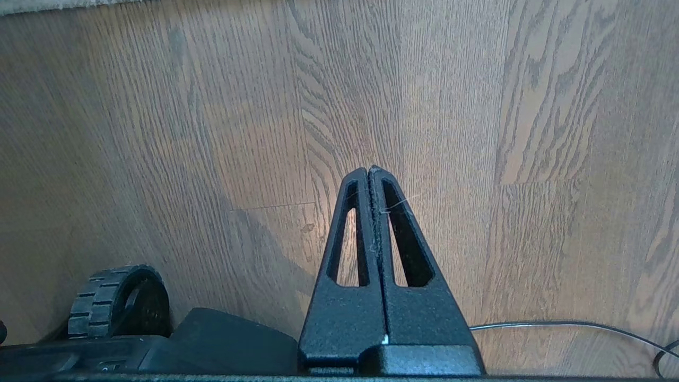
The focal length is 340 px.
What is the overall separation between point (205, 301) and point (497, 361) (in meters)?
0.52

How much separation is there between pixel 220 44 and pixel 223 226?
247 mm

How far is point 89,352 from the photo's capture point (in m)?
0.36

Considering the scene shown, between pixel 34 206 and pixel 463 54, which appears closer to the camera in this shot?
pixel 463 54

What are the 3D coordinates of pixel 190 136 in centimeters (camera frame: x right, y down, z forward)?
(-19.6, -7.7, 44.4)

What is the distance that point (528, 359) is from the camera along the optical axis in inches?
23.71

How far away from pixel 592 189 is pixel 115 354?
62.4 centimetres

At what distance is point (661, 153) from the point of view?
45.5cm

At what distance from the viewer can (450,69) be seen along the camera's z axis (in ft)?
1.33

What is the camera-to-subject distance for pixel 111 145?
0.45m

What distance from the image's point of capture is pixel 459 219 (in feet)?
1.60

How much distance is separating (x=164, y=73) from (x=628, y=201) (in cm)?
65.0

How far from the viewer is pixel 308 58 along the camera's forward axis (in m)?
0.41

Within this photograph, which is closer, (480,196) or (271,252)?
(480,196)

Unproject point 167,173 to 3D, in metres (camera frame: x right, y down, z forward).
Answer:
(-0.236, -0.031, 0.466)

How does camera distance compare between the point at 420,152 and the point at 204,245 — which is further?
the point at 204,245

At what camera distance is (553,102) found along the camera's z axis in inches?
16.67
